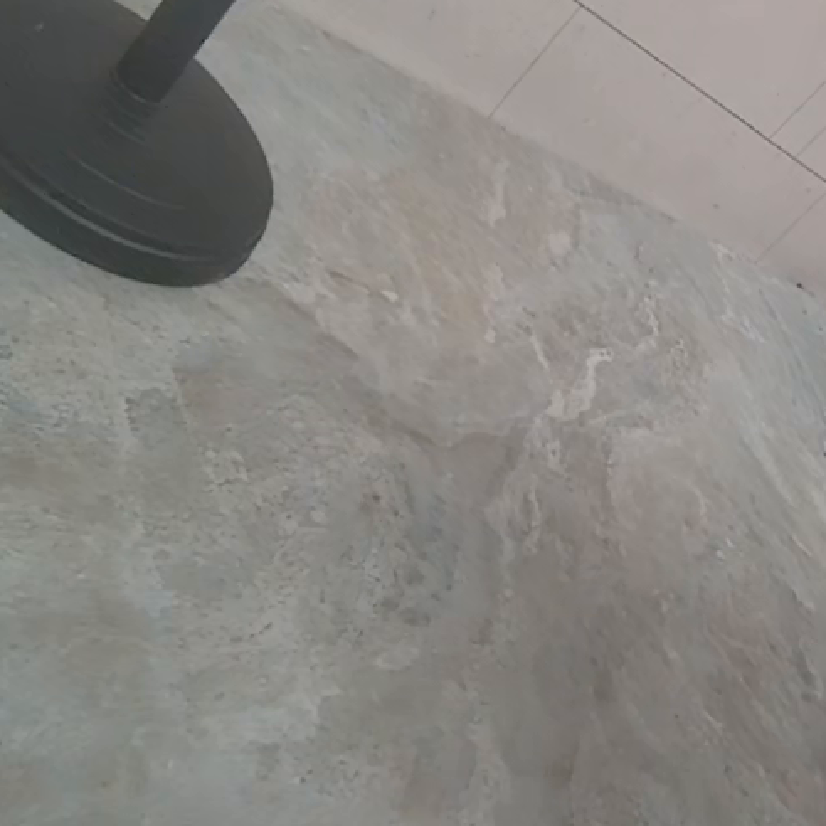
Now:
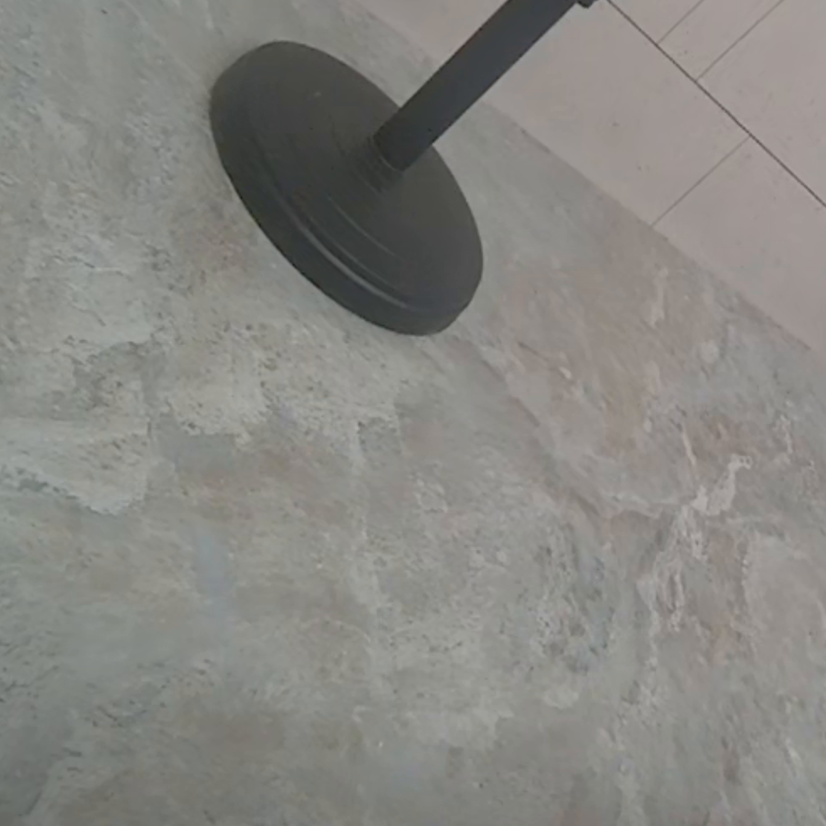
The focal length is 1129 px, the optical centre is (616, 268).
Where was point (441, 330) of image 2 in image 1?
[229, 274]
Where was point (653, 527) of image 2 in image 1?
[501, 446]
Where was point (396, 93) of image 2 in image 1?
[145, 12]
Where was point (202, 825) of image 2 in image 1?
out of view
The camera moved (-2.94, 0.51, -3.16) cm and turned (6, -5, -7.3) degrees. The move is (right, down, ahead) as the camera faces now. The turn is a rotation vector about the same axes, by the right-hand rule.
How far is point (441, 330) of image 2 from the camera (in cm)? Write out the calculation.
In image 1: (229, 274)
Lens distortion: small
With the camera's turn undone = (229, 274) rotated by (-6, 5, 7.3) degrees = (330, 349)
Parallax in x = 330 − 441 = -111 px
Pixels from centre = 330 − 616 = -286 px
Depth = (focal length × move right − pixels from centre × move ahead) ÷ parallax = (1129 × (-2.94) − (-286) × (-3.16)) ÷ (-111) = (-3319.26 − 903.76) ÷ (-111) = -4223.02 ÷ (-111) = 38.0 cm
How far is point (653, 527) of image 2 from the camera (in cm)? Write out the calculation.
In image 1: (501, 446)
Lens distortion: small, but non-square pixels can throw off triangulation
Depth ≈ 41.8 cm
